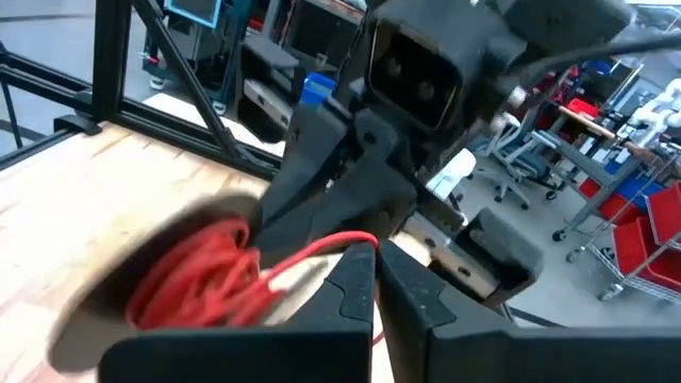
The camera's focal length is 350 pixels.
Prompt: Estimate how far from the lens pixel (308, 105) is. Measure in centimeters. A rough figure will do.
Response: 16 cm

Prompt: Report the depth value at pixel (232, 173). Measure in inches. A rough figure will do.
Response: 24 in

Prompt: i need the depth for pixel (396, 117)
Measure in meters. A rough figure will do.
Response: 0.16 m

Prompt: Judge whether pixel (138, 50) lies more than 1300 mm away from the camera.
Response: yes

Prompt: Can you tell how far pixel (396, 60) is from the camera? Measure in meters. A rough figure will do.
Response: 0.14 m

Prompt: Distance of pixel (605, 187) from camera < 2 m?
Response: no

